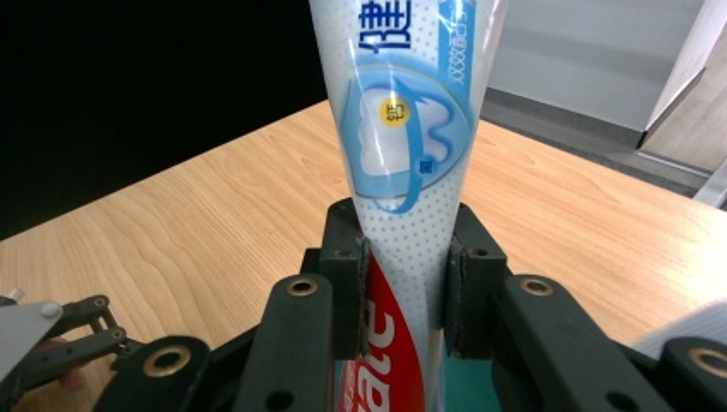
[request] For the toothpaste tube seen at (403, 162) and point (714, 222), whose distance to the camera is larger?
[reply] point (714, 222)
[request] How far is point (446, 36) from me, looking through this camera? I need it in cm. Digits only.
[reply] 6.4
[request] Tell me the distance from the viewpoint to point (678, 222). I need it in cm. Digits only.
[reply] 30.9
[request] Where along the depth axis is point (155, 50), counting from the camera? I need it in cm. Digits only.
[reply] 60.1
